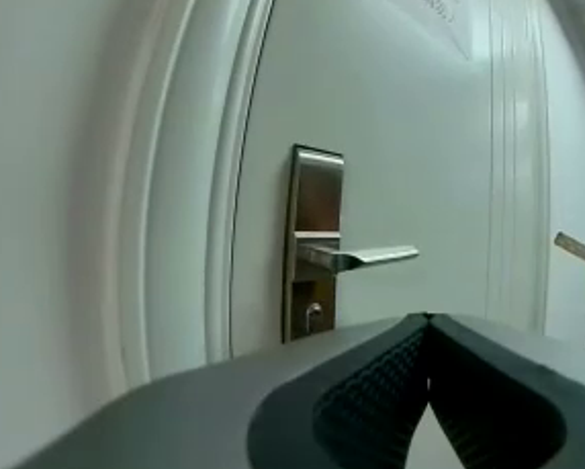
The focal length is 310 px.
point <158, 103> further from lens than point <240, 254>
(yes/no)

no

Where along the depth axis is point <268, 171>, counting from the camera? Reply in plain English.

35 cm from the camera.

Is point <174, 310> at a shallower depth than point <430, 97>? (yes/no)

yes

What distance separates point <387, 271> from the camera? Reply in plain English.

About 46 cm.

